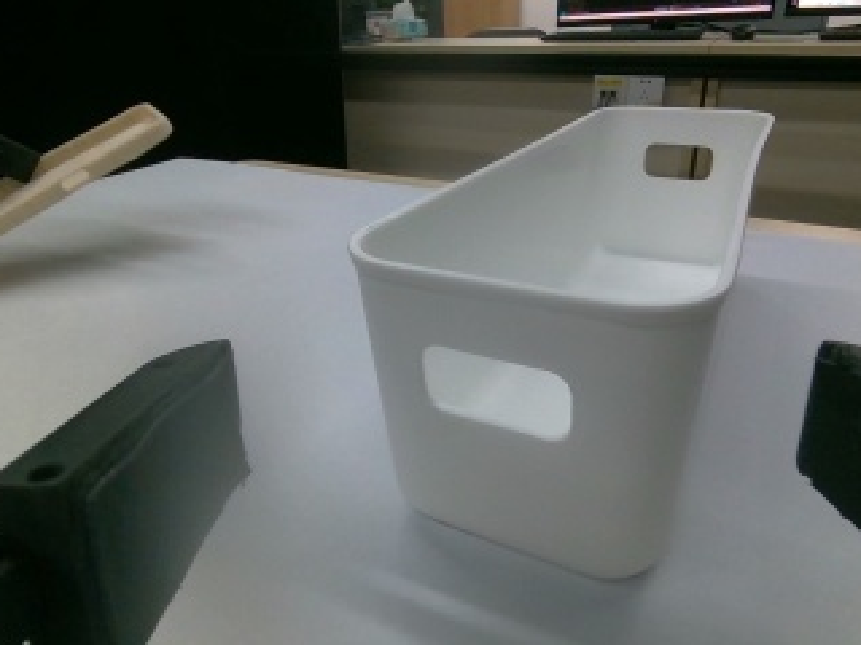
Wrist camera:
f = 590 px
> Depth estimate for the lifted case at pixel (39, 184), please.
38.9cm.
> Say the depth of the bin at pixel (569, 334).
12.9cm.
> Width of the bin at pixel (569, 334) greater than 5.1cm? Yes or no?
Yes.
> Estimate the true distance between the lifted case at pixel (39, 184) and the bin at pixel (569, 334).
41.4cm.
